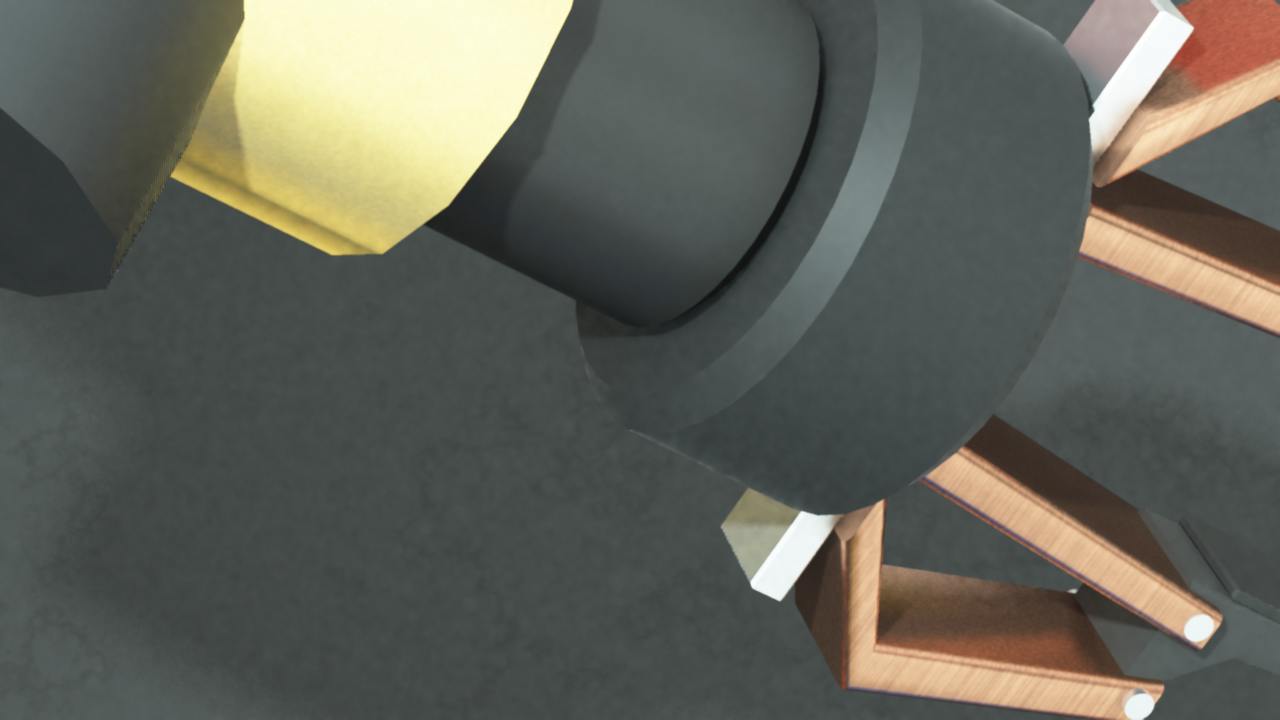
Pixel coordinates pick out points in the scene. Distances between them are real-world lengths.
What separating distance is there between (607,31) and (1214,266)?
0.101 m

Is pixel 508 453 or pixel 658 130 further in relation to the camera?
pixel 508 453

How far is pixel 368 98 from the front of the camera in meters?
0.534

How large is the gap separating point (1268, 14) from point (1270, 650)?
0.100m

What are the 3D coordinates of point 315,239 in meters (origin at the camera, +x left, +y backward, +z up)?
(0.042, -0.563, 0.016)

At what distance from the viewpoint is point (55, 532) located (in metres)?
0.883

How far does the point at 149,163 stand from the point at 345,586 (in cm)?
37.1

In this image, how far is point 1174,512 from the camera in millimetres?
884

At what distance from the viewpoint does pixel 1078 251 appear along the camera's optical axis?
1.895 ft

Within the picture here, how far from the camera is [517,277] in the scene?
903mm

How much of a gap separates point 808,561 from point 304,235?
0.315 ft

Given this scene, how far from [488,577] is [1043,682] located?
0.266m

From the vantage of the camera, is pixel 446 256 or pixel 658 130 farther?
pixel 446 256

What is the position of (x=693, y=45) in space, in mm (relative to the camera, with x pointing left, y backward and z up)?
(-7, -559, 41)

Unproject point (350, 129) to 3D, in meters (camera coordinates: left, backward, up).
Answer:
(0.036, -0.536, 0.029)

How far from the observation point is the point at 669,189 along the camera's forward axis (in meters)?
0.560

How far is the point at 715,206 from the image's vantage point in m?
0.563

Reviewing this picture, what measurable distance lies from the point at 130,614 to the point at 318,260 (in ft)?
0.282

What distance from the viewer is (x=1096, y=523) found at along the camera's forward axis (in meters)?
0.623

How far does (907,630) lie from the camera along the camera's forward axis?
2.053 feet
